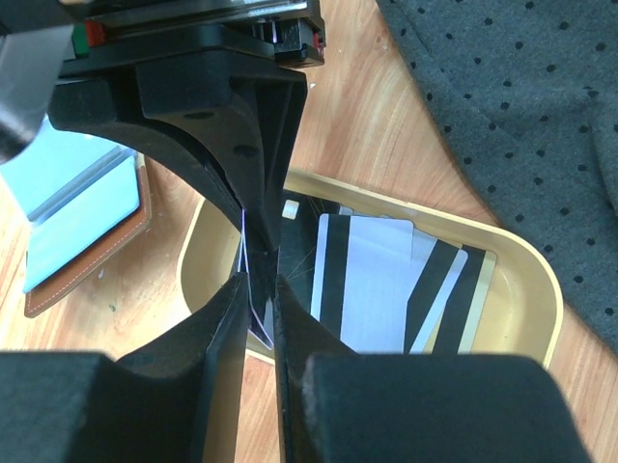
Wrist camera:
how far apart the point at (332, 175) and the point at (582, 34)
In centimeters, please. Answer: 15.2 cm
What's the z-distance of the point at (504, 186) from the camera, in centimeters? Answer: 23.8 cm
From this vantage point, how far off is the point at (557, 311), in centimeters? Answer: 19.9 cm
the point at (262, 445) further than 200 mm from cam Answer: yes
